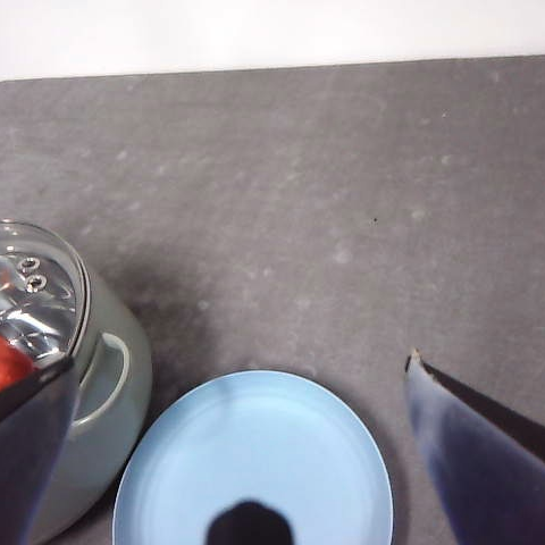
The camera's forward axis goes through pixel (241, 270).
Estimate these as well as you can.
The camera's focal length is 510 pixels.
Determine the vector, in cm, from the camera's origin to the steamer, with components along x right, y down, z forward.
(-9.5, 8.2, 34.9)
